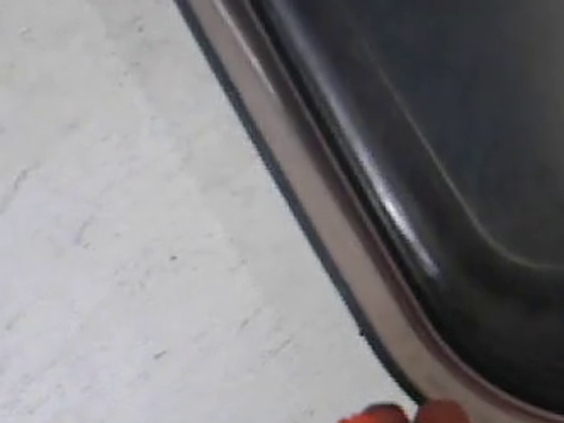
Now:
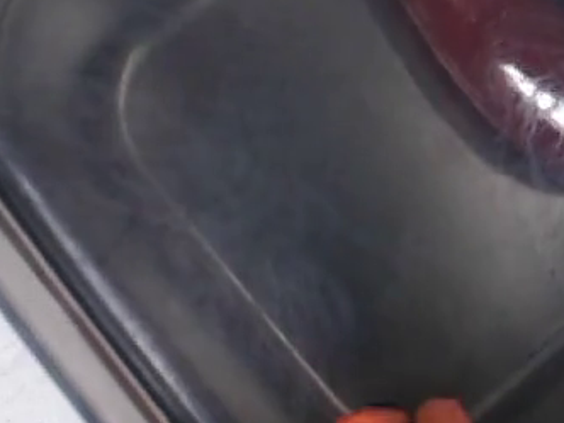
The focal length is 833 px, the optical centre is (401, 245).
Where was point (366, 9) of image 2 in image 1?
out of view
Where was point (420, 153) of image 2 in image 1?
out of view
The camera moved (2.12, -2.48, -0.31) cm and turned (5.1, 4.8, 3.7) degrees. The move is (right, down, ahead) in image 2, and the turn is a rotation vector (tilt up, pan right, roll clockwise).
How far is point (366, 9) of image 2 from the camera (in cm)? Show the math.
Same point in image 1: out of view, so can't triangulate
Depth by eye ≈ 20.6 cm
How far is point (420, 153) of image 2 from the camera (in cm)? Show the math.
Same point in image 1: out of view, so can't triangulate
Depth by eye ≈ 20.6 cm
